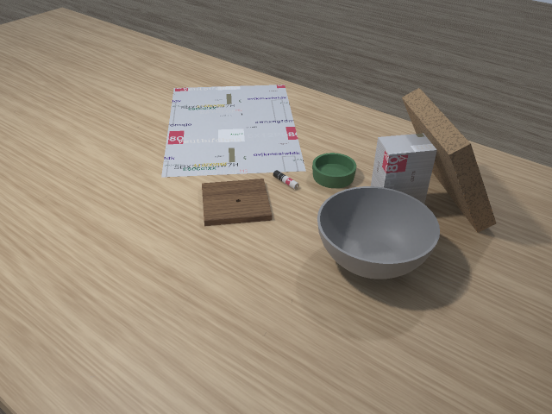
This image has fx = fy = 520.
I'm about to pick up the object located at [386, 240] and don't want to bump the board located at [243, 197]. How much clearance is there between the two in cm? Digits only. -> 7.9
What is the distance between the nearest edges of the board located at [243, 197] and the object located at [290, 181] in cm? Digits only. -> 2.0
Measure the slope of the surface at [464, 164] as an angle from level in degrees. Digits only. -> 90
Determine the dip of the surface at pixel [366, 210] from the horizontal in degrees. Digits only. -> 60
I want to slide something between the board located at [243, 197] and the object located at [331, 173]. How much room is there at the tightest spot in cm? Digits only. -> 7.2
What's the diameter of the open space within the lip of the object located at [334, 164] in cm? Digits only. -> 5.5
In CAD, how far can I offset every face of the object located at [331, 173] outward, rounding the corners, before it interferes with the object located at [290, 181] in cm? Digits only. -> 2.8
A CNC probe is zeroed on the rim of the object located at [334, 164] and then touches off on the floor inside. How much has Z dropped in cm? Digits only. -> 1.6
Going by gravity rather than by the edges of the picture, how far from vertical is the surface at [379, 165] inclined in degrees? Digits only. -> 0
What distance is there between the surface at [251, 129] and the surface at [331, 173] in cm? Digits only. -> 18.1
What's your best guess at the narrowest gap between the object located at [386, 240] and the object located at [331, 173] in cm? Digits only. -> 7.8
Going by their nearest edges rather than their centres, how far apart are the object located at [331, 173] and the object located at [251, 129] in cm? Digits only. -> 1.2
